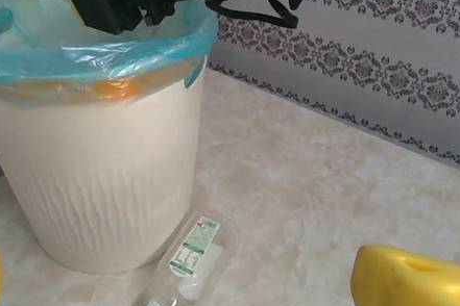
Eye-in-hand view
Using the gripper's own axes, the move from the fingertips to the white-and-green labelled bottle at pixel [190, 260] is 0.017 m right, 0.268 m down and 0.262 m forward.
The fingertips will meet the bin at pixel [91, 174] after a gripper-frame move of 0.077 m left, 0.143 m down and 0.243 m forward.
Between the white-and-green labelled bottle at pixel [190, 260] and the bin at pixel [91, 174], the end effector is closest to the bin.
